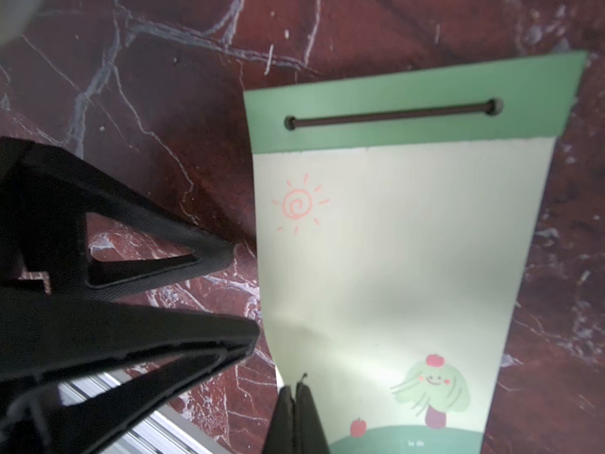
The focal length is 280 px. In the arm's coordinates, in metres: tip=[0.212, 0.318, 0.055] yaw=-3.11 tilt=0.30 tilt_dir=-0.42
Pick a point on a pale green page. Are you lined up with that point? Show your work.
Pale green page: pixel (395, 230)
Spot straight below the gripper: (314, 336)
Gap right in the picture: about 0.029 m
Gap up in the picture: about 0.049 m
Picture right, in the arm's axes = (cos(yaw), sin(yaw)) = (cos(-3.11), sin(-3.11)) = (-1.000, -0.032)
Picture up, in the arm's axes = (-sin(yaw), cos(yaw)) = (0.032, -1.000)
Move = gap right * picture right + gap up * picture up = 0.029 * (-1.000, -0.032) + 0.049 * (0.032, -1.000) = (-0.027, -0.050) m
Target = tip + move = (0.212, 0.318) + (-0.027, -0.050) = (0.185, 0.268) m
Length of the move = sqrt((-0.027)^2 + (-0.050)^2) = 0.057 m
Lined up (within 0.02 m)? 0.057 >= 0.02, so no
